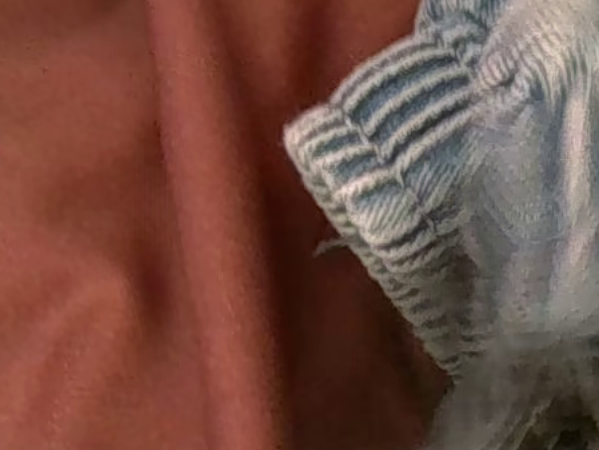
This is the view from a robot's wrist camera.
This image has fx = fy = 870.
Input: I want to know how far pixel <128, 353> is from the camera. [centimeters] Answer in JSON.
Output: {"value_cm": 17.3}
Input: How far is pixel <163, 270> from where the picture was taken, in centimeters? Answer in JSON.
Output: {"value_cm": 18.3}
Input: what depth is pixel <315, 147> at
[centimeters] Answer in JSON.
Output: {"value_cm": 14.8}
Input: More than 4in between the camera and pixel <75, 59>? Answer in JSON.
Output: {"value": true}
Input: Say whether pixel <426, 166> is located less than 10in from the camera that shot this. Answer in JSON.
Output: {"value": true}
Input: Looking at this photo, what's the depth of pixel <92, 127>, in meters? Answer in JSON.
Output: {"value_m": 0.185}
